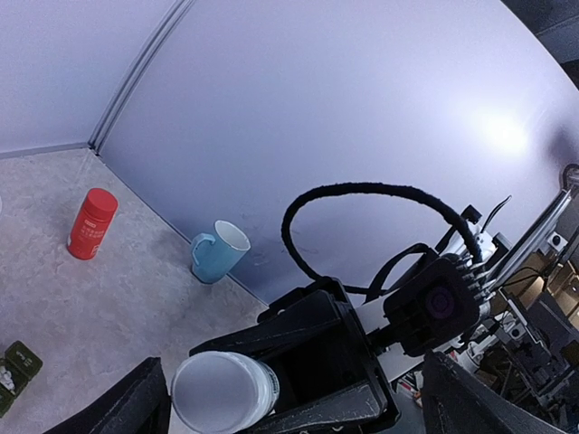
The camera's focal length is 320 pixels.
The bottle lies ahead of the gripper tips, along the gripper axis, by 0.299 meters.
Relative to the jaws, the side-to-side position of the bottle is 0.267 meters to the left.
